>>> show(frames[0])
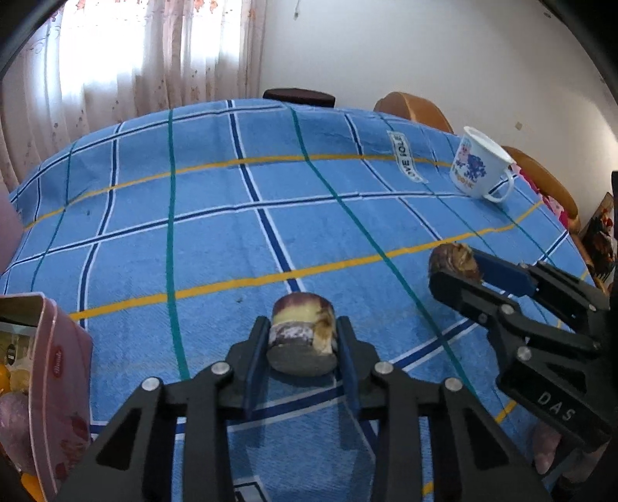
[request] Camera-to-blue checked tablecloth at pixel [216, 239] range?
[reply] approximately 0.169 m
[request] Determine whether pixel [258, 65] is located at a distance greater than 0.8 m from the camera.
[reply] yep
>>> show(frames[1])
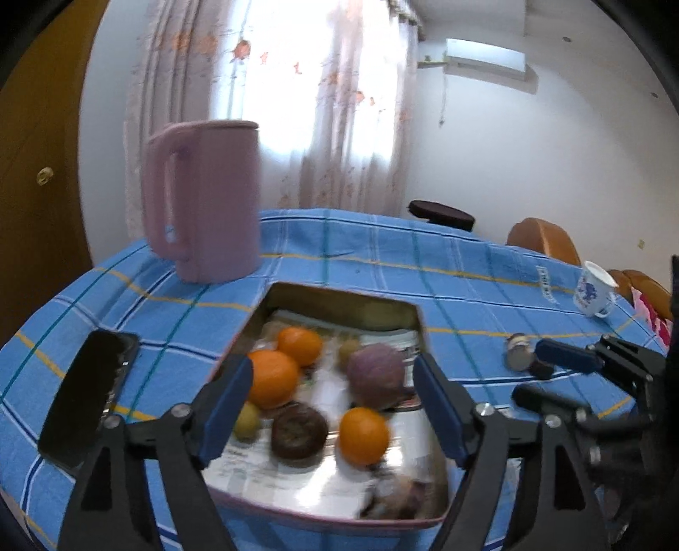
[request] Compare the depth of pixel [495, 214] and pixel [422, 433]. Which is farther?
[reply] pixel [495, 214]
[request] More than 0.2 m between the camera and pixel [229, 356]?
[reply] nope
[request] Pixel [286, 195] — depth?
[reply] approximately 1.239 m
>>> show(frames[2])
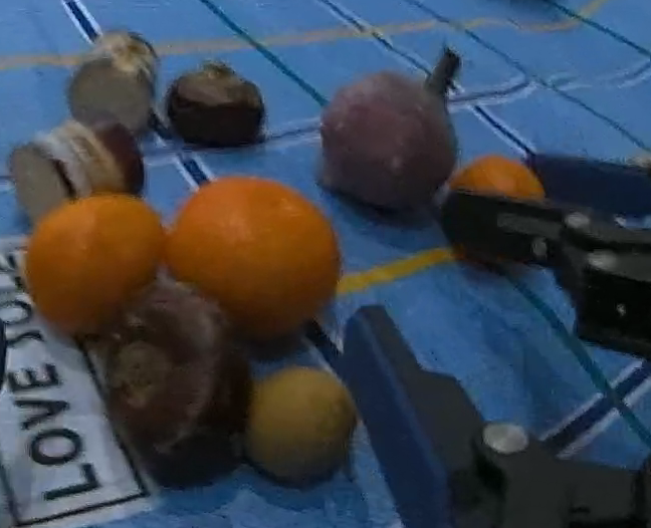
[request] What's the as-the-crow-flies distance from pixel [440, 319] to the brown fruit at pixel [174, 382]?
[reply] approximately 0.095 m
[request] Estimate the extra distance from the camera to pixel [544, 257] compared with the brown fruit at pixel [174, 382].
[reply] approximately 0.038 m
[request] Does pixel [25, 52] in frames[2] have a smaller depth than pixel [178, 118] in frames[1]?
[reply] yep
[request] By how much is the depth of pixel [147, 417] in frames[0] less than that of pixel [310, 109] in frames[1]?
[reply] 1.090 m
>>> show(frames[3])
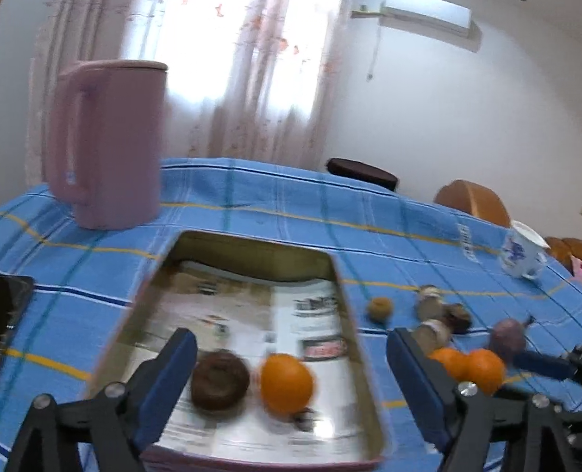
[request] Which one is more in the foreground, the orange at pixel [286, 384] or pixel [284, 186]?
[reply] the orange at pixel [286, 384]
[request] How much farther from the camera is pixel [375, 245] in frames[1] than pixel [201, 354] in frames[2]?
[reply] 0.304 m
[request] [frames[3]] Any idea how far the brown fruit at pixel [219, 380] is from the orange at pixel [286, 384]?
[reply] approximately 0.038 m
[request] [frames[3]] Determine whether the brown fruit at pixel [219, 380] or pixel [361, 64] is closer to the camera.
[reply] the brown fruit at pixel [219, 380]
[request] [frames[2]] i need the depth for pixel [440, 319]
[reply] approximately 0.192 m
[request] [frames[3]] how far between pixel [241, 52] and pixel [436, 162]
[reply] approximately 1.943 m
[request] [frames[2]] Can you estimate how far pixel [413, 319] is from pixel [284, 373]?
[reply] approximately 0.061 m
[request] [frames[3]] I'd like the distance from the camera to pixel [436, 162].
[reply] approximately 2.308 m
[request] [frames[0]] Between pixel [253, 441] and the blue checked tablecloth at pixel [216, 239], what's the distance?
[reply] approximately 0.137 m
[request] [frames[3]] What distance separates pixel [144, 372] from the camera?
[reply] approximately 0.074 m
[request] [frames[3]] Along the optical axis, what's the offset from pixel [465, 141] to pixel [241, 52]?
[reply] approximately -0.924 m
